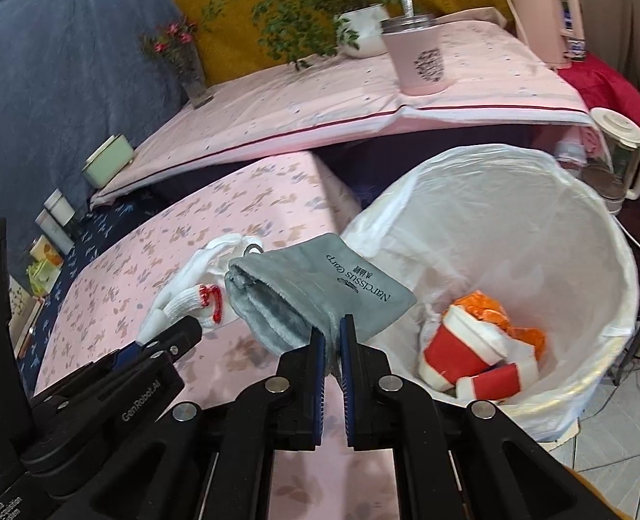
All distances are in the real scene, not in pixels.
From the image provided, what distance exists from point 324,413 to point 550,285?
0.949 feet

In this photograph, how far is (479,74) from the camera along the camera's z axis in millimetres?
369

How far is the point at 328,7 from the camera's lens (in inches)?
22.98

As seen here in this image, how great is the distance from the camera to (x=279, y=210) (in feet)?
1.14

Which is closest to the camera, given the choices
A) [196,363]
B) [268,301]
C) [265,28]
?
[268,301]

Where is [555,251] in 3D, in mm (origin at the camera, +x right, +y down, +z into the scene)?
(251, -8, 246)

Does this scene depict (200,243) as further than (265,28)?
No

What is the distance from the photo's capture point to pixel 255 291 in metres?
0.14

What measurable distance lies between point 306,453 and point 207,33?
1.33 meters

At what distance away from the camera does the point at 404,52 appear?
1.078ft

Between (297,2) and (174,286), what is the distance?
0.77 meters

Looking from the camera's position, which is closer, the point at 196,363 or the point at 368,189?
the point at 196,363

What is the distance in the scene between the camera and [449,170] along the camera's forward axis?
0.889 feet

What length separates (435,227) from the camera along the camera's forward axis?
0.31 m

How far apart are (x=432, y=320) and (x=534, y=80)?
398 mm

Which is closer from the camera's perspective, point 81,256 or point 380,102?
point 380,102

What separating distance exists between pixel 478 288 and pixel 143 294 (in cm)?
46.5

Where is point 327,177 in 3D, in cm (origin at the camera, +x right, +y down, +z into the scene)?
(1.1, -13.2, 46.8)

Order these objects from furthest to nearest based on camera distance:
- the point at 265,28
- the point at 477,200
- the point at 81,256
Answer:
the point at 81,256
the point at 265,28
the point at 477,200

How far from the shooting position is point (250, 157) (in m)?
0.49

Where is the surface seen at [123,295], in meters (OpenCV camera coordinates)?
(-0.298, 0.055, 0.380)

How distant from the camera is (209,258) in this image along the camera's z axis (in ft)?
0.58

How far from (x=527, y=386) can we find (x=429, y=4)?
971mm
